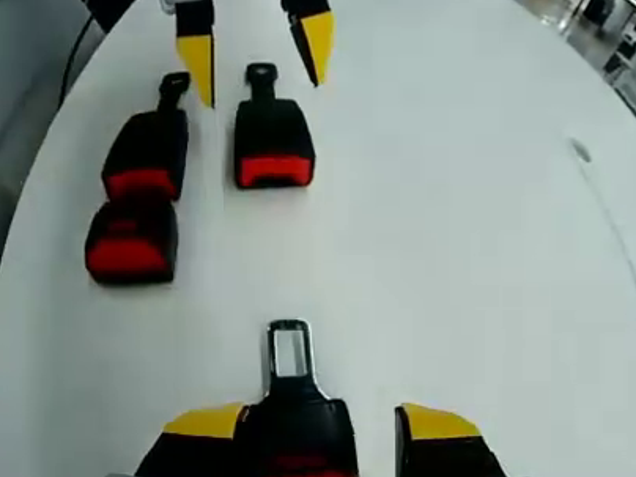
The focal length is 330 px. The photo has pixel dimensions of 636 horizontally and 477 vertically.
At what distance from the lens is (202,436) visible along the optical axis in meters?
0.075

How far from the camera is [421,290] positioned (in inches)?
7.92

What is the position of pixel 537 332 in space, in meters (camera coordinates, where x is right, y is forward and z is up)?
(0.160, 0.198, -0.067)

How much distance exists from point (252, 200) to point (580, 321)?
0.277m

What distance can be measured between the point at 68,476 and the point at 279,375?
0.140 meters

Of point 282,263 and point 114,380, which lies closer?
point 114,380

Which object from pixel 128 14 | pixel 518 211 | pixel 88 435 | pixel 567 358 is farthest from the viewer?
pixel 128 14

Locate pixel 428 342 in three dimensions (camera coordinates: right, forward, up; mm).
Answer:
(66, 185, -61)

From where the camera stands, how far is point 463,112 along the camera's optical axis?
0.317 metres

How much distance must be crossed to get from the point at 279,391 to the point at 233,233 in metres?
0.099

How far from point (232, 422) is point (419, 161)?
238 mm

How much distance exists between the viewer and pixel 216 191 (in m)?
0.215

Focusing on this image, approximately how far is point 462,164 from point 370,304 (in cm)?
16.1

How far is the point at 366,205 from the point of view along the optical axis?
0.748 feet

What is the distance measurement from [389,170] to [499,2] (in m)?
1.038

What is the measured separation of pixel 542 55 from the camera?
1.778 feet

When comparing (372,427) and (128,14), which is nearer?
(372,427)

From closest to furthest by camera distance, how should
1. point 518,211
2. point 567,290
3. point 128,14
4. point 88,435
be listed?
point 88,435 → point 567,290 → point 518,211 → point 128,14

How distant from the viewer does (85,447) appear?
0.121 meters

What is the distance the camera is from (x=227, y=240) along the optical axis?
0.650ft

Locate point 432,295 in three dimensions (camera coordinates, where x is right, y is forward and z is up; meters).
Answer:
(0.072, 0.201, -0.036)

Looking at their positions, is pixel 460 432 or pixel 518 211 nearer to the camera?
pixel 460 432

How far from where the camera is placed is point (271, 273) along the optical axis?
0.630 feet
